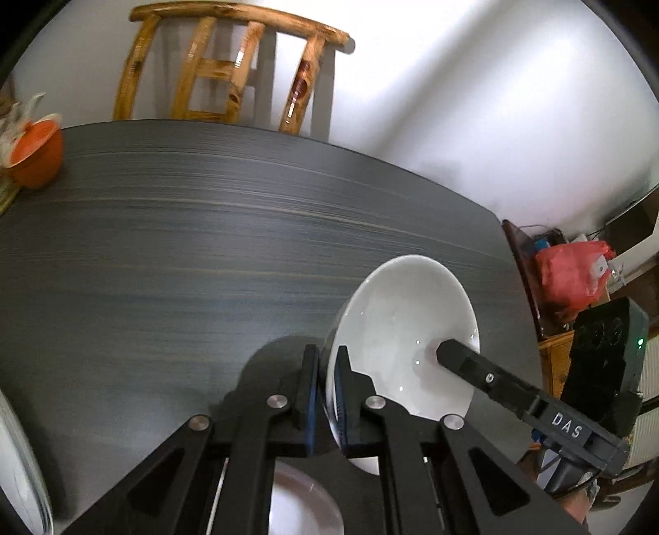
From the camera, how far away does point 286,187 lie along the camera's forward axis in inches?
11.02

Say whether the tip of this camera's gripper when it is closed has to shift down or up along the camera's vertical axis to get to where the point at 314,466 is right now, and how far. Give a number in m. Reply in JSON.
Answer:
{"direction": "down", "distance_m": 0.125}

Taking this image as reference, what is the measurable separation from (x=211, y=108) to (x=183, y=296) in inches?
17.18

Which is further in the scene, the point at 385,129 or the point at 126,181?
the point at 385,129

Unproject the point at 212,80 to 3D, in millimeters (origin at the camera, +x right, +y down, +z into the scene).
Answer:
(-217, -393, 331)

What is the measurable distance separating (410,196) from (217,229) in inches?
12.00

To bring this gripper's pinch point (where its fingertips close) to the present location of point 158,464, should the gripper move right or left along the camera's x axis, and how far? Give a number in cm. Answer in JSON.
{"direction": "left", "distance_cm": 4.4}

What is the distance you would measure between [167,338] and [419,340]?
18.6 cm

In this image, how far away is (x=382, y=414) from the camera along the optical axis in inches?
2.63

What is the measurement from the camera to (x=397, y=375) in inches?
5.40

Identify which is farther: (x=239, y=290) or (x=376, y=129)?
(x=376, y=129)

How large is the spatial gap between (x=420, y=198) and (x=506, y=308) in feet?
0.915

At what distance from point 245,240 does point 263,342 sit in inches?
3.87

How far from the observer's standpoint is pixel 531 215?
2.453ft

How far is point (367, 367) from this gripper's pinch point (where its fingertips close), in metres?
0.026

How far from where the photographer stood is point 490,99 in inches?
14.57

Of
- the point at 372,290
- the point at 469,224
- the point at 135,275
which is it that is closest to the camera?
the point at 372,290

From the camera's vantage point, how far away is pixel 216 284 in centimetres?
20.7

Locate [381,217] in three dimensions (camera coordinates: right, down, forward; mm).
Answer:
(77, -91, 329)

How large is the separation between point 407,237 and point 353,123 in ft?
1.090

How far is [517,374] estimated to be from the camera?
1.166 ft

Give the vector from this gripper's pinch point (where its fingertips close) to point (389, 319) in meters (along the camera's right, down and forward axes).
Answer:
(0.036, -0.015, 0.005)

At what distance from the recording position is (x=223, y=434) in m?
0.062

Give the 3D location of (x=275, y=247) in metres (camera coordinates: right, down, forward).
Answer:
(-0.049, -0.036, 0.245)

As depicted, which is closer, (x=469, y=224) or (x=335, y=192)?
(x=335, y=192)

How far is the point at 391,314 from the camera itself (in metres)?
0.135

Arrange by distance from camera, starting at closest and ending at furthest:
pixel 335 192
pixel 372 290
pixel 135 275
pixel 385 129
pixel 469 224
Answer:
pixel 372 290 < pixel 135 275 < pixel 335 192 < pixel 469 224 < pixel 385 129
